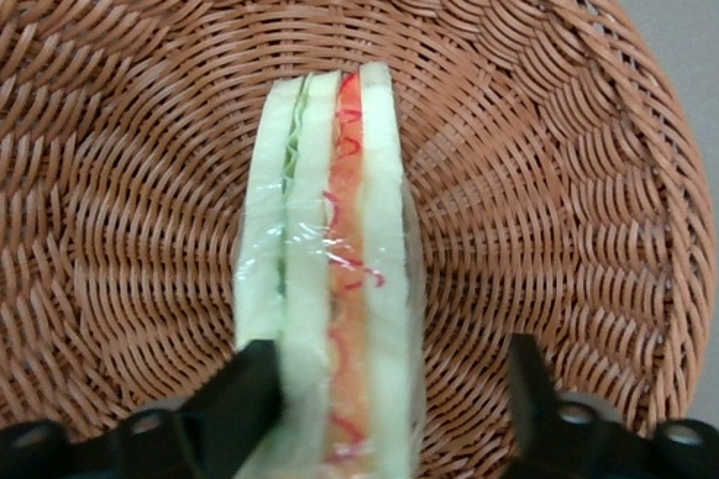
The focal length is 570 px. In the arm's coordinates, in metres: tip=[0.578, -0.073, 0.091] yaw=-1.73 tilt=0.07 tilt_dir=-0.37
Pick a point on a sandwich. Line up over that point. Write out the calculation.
Sandwich: pixel (333, 300)
Going straight down, the gripper lands at: (396, 355)
Gap right in the image ≈ -0.017 m
Gap up in the image ≈ 0.018 m
Image right, in the arm's axes = (cos(yaw), sin(yaw)) = (cos(-1.73), sin(-1.73)) = (-0.159, -0.987)
Image up, in the arm's axes = (-sin(yaw), cos(yaw)) = (0.987, -0.159)
Move = gap right * image right + gap up * image up = -0.017 * (-0.159, -0.987) + 0.018 * (0.987, -0.159) = (0.020, 0.014) m
Goal = tip + move = (0.578, -0.073) + (0.020, 0.014) = (0.598, -0.059) m
Distance to move = sqrt(0.020^2 + 0.014^2) = 0.024 m
Lined up already (within 0.02 m)? 0.024 >= 0.02, so no
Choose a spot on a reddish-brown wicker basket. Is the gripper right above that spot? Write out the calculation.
Reddish-brown wicker basket: pixel (100, 107)
Going straight down, the gripper lands at: (396, 355)
Gap right in the image ≈ -0.124 m
Gap up in the image ≈ 0.075 m
Image right, in the arm's axes = (cos(yaw), sin(yaw)) = (cos(-1.73), sin(-1.73)) = (-0.159, -0.987)
Image up, in the arm's axes = (-sin(yaw), cos(yaw)) = (0.987, -0.159)
Move = gap right * image right + gap up * image up = -0.124 * (-0.159, -0.987) + 0.075 * (0.987, -0.159) = (0.094, 0.110) m
Goal = tip + move = (0.578, -0.073) + (0.094, 0.110) = (0.672, 0.037) m
Distance to move = sqrt(0.094^2 + 0.110^2) = 0.145 m
Lined up (within 0.02 m)? 0.145 >= 0.02, so no
